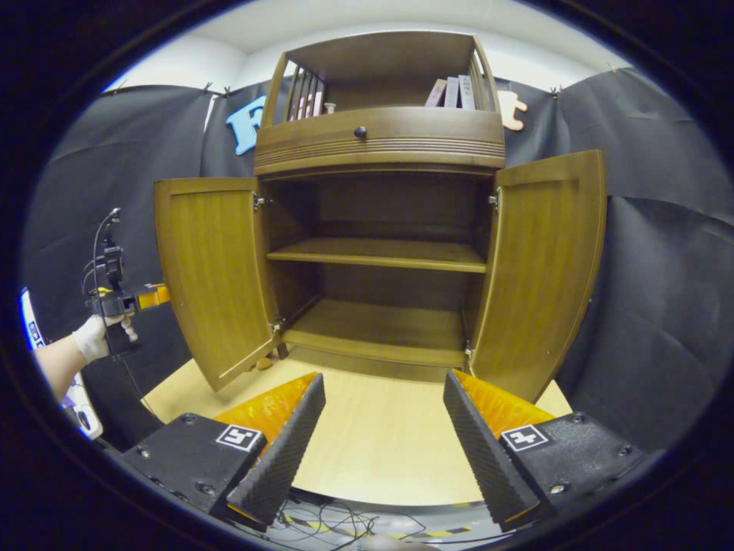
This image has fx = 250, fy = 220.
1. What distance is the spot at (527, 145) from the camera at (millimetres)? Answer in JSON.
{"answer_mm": 776}
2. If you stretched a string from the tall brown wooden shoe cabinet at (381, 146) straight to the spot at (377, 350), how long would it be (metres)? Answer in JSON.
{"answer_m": 0.563}
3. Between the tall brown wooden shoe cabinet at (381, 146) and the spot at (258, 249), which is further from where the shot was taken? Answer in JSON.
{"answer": "spot at (258, 249)"}
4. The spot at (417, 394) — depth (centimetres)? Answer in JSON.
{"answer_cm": 57.2}
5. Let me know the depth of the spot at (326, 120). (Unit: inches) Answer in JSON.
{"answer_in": 16.9}
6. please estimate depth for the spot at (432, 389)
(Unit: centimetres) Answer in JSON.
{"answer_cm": 58.7}
